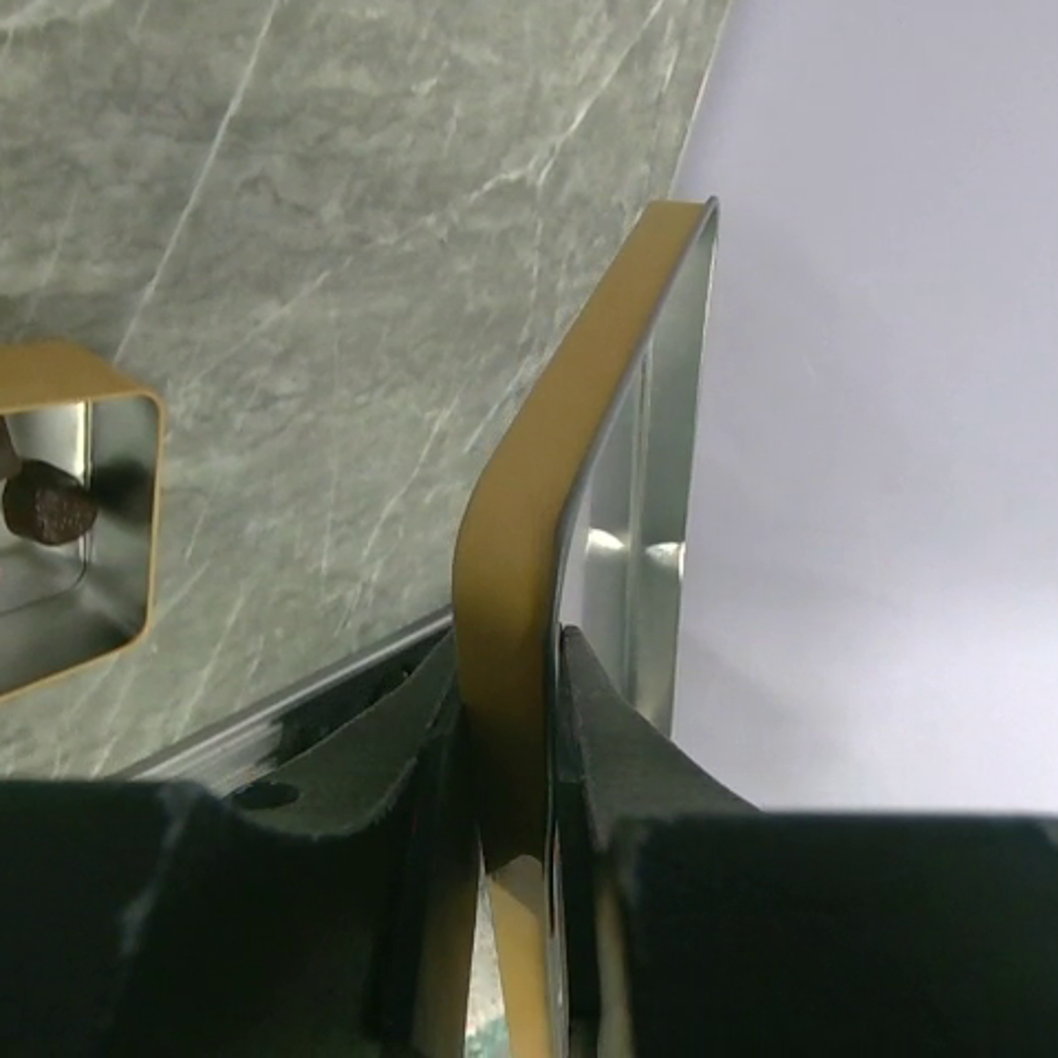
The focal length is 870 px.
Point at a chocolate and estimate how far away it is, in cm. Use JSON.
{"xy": [49, 508], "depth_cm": 32.9}
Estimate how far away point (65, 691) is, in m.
0.40
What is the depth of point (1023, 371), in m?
0.62
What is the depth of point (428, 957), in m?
0.08
